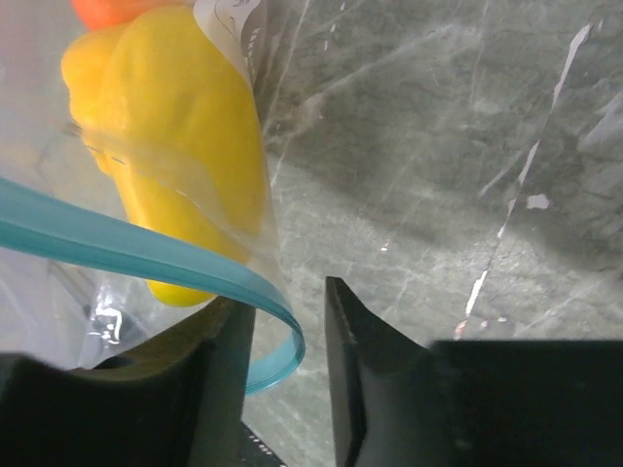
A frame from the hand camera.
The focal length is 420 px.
Question: What's the depth of pixel (318, 277) in this frame in cm? Format: JSON
Answer: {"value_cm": 25.3}

Question: Does pixel (483, 375) sit beyond the 7cm mark from the camera? Format: JSON
Answer: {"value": false}

Question: What is the distance between the camera and pixel (559, 310) in cm? Format: JSON
Answer: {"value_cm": 17.0}

Question: distance from camera to pixel (217, 132) in cm? Format: JSON
Answer: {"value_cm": 15.7}

Question: Length of the straight line joining pixel (483, 375) and pixel (576, 47) in cm? Format: JSON
Answer: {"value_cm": 15.8}

Question: I need to know if pixel (297, 449) is closer than 42cm to the camera. Format: JSON
Answer: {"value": true}

